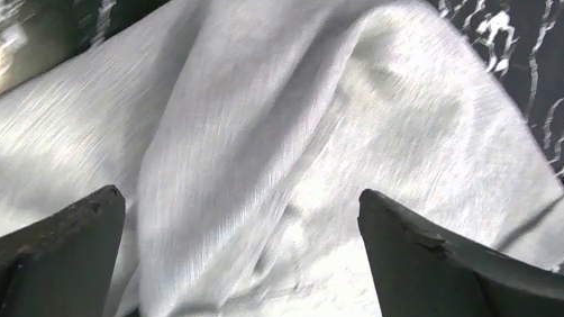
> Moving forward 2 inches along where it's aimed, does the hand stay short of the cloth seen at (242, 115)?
Yes.
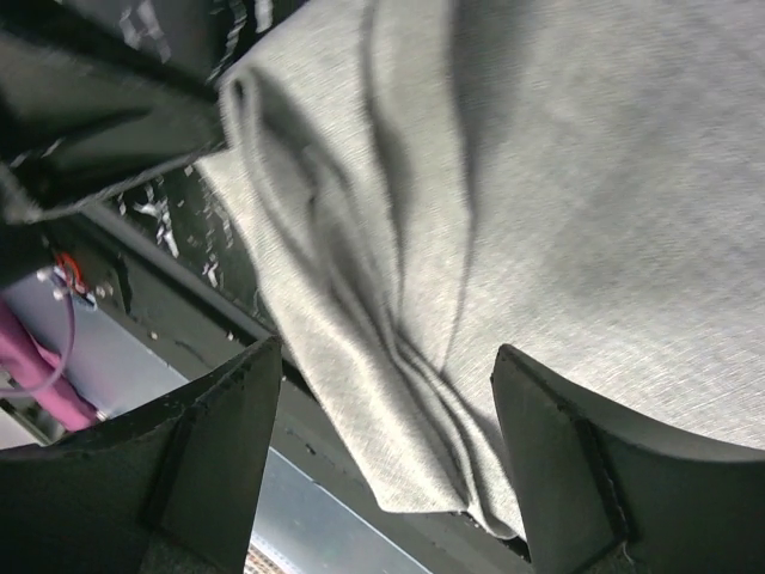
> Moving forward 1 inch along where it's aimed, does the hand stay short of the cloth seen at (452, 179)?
Yes.
